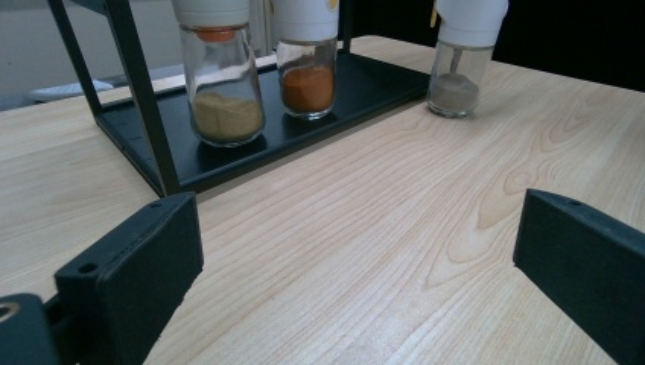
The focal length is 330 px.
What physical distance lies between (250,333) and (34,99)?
1554mm

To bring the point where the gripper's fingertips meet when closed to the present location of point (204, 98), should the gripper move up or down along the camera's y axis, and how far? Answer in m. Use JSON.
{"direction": "up", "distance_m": 0.076}

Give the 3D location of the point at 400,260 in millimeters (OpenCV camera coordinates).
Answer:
(49, 49, 208)

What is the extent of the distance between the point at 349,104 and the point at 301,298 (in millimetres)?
254

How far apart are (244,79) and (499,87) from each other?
0.383 meters

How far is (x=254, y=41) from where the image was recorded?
1.713 metres

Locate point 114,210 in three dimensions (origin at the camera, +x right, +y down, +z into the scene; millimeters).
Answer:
(-151, 20, 239)

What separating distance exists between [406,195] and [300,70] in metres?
0.159

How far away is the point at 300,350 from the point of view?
0.525ft

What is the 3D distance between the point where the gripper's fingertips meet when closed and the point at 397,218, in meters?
0.135

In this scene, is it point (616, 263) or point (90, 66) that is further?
point (90, 66)

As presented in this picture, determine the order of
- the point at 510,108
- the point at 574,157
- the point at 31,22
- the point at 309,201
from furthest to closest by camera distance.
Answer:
1. the point at 31,22
2. the point at 510,108
3. the point at 574,157
4. the point at 309,201

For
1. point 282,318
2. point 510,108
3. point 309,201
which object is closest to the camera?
point 282,318

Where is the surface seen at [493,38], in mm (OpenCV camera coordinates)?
(174, -147, 334)

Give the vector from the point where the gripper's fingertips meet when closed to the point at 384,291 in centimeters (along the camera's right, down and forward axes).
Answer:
(2.6, 5.4, 7.5)

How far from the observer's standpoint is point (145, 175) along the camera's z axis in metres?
0.263

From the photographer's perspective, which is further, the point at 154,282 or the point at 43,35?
the point at 43,35

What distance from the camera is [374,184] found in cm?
27.3

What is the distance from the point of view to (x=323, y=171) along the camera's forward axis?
0.945 feet

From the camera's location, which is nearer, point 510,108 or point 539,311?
point 539,311

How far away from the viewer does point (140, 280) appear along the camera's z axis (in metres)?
0.063

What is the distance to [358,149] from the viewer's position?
319 millimetres

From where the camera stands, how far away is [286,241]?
0.220m

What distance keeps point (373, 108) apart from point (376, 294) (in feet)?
0.761

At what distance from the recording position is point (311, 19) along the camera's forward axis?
0.961 ft

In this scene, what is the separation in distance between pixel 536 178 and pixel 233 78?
0.271m

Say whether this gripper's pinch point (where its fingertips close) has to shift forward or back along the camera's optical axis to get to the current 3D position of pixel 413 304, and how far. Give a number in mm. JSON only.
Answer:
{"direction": "forward", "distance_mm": 68}
